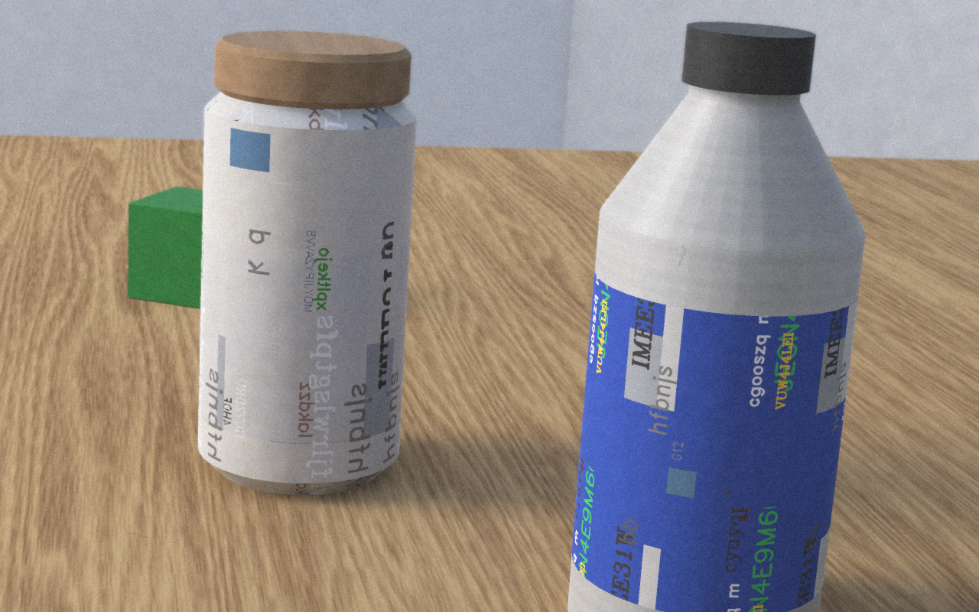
Q1. I'd like the distance from the camera to the jar at [305, 259]. I need it in centimetres. Format: JSON
A1. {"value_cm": 48.3}

Q2. depth from camera for the bottle at [719, 346]
I need it in centimetres. Format: JSON
A2. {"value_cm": 39.3}

Q3. what depth is the surface at [691, 304] at
I need it in centimetres. Format: JSON
A3. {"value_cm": 39.2}

Q4. Need depth of the surface at [235, 362] from the camera. I need it in centimetres. Format: JSON
A4. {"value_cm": 49.6}

